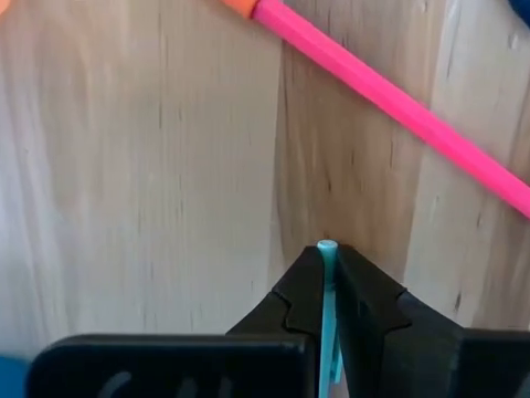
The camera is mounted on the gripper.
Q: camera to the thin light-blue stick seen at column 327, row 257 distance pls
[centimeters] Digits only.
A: 10
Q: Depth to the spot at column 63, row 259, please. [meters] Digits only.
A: 0.12
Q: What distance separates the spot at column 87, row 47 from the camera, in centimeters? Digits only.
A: 11
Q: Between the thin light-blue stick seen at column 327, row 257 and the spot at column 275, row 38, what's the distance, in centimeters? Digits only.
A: 6
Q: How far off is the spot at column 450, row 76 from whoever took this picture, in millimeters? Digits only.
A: 95
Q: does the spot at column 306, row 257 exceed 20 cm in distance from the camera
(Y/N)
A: N
